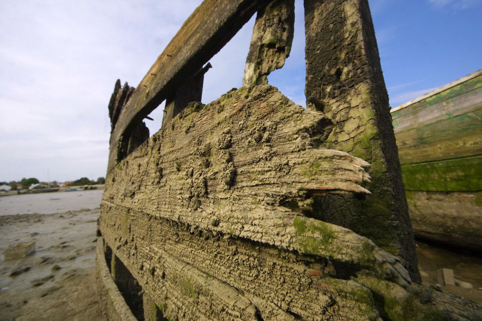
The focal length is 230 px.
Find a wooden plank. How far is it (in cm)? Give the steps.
Position in the image: (249, 176)
Edge pixels: (136, 150), (406, 273)
Size in the image = sqrt((406 - 136)^2 + (273 - 150)^2) = 297 px
True size: about 90.1 cm
Depth = focal length * true size / size in the image = 230 * 90.1 / 297 = 69.8 cm
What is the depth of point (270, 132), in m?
0.676
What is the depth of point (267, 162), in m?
0.671
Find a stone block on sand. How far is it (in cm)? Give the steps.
Position in the image: (19, 250)
Edge pixels: (3, 256), (34, 245)
Size in the image = sqrt((34 - 3)^2 + (256 - 245)^2) = 33 px
True size: about 38.0 cm
Depth = focal length * true size / size in the image = 230 * 38.0 / 33 = 264.8 cm
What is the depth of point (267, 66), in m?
0.915
